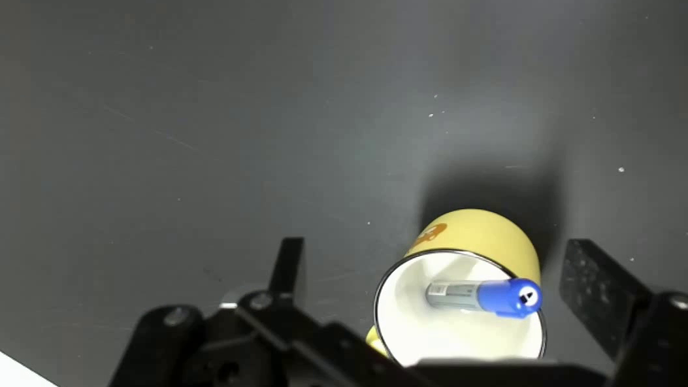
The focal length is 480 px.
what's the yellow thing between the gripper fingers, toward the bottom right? it's a yellow mug with a white inside.
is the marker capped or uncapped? capped, with a blue cap
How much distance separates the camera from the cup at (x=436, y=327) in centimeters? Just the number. 28.0
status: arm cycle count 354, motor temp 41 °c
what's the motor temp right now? 41 °c
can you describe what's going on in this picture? a black gripper is over a dark, mostly empty surface with small white specks on it. between its fingers is a yellow mug with a white inside and a dark rim, and a marker is sitting in it. a bit of something white shows in the bottom left corner.
